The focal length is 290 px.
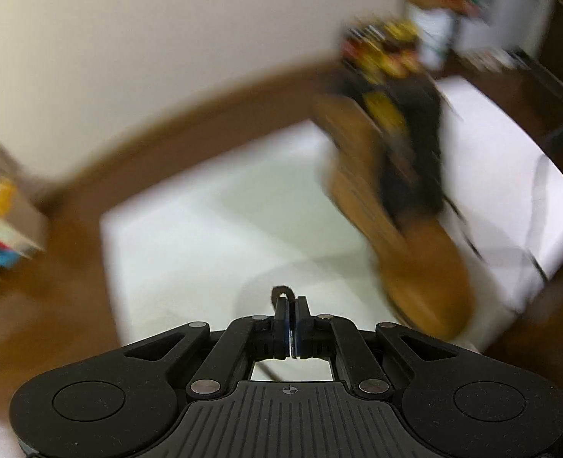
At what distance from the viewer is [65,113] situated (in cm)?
113.6

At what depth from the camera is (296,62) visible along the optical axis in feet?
5.515

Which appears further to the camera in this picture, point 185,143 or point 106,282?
point 185,143

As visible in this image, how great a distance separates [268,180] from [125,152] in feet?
5.181

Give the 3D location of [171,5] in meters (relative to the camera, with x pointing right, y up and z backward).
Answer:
(-0.558, 1.111, -1.008)

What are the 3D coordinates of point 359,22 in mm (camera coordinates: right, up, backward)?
(517, 1423, -1522)

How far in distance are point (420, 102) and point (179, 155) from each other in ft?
5.152

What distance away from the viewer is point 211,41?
4.316 ft

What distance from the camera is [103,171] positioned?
161.8 cm

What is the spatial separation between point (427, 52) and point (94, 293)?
263.0 cm

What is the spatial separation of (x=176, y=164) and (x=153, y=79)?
1.726 ft

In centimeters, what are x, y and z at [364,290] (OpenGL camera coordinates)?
(10.4, -7.7, -34.5)

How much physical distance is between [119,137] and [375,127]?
1.723 metres

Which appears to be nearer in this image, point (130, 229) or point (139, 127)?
point (130, 229)

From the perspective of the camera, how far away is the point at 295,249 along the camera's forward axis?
384mm

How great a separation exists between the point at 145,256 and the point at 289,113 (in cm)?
149.2

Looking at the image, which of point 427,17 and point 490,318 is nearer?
point 490,318

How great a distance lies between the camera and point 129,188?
4.992 ft

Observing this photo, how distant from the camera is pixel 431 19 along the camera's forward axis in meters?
1.359

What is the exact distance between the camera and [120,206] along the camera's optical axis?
4.814 feet

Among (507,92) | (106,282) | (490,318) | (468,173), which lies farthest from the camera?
(507,92)

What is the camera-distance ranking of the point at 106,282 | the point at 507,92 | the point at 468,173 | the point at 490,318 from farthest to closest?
the point at 507,92 > the point at 106,282 > the point at 468,173 > the point at 490,318

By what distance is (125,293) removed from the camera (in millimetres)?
369
